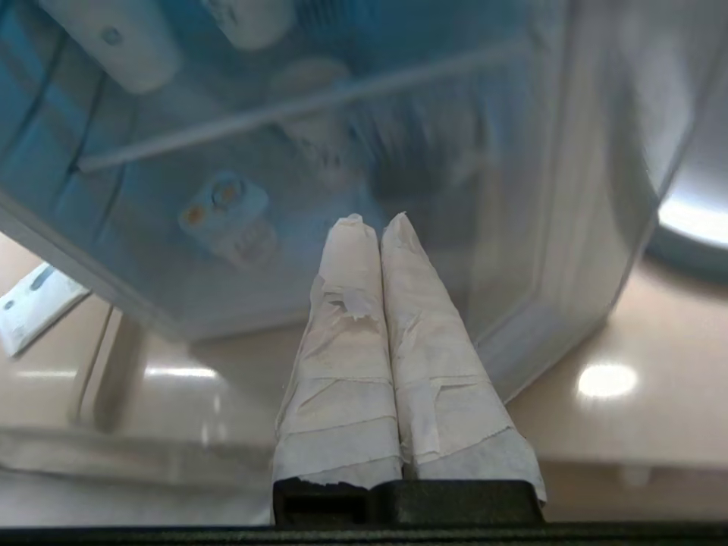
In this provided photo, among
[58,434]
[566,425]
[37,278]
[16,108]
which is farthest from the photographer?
[37,278]

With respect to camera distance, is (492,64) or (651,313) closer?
(492,64)

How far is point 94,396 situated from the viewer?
449 mm

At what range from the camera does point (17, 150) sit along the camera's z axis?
0.290m

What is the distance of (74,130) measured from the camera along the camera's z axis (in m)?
0.333

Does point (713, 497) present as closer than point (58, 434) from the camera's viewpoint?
Yes

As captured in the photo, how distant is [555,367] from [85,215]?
36.6cm

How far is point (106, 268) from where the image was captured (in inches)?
13.98

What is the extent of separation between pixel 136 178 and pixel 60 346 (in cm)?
25.0

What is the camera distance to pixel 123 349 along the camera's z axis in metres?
0.482

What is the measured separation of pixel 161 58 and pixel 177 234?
149 millimetres

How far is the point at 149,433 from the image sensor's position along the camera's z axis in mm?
444

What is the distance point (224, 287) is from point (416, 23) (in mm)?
262

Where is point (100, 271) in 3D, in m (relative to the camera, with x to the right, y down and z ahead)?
(-0.194, -0.001, 0.350)

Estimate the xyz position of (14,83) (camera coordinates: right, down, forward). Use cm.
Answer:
(-21.7, -11.8, 29.1)

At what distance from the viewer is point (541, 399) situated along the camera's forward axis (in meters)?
0.378

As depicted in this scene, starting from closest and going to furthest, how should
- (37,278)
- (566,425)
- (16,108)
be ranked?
(16,108)
(566,425)
(37,278)

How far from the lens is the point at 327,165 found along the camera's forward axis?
0.422 metres

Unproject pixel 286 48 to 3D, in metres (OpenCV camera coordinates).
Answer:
(-0.056, -0.160, 0.348)

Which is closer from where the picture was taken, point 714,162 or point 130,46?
point 130,46

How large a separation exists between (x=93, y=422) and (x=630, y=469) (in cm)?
44.6

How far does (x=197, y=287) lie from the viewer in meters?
0.439

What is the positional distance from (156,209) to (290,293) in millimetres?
133
